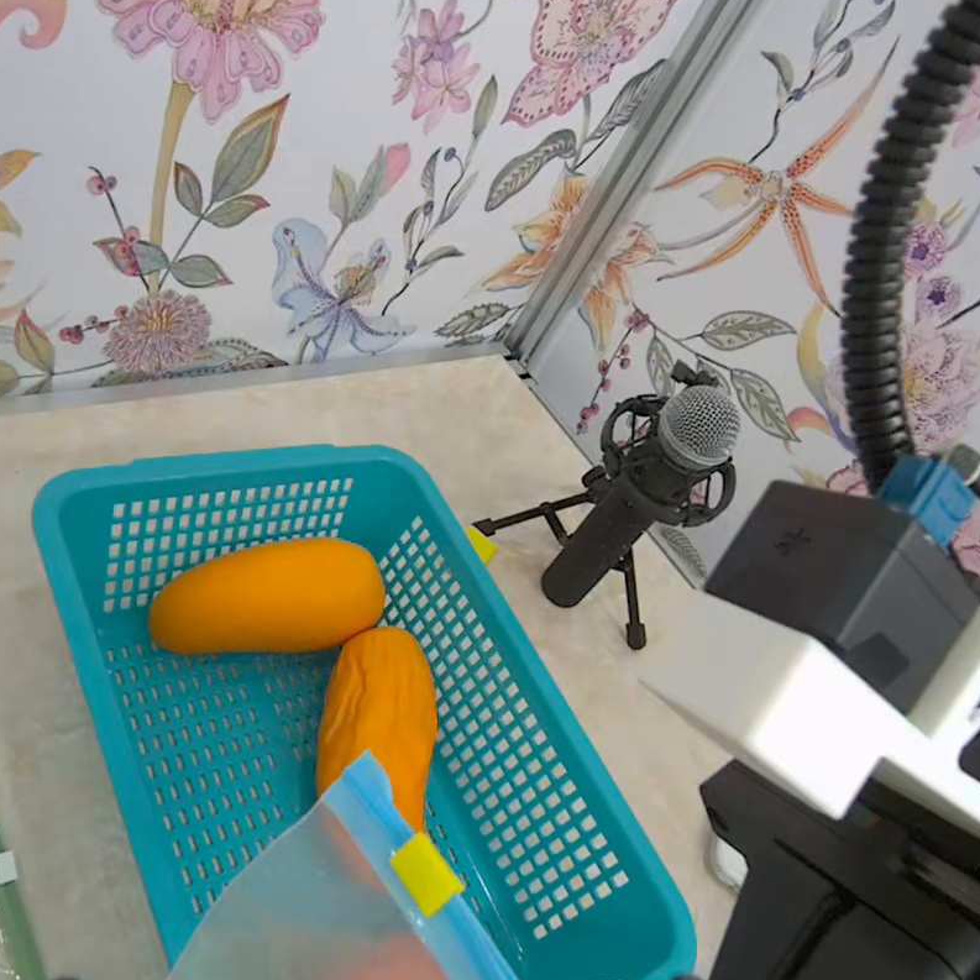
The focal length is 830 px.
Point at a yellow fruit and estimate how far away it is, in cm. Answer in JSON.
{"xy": [287, 595], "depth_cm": 50.3}
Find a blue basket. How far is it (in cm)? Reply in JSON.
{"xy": [205, 728], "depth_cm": 50.3}
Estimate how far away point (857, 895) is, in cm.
17.5
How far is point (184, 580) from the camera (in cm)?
49.1
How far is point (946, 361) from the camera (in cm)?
68.9
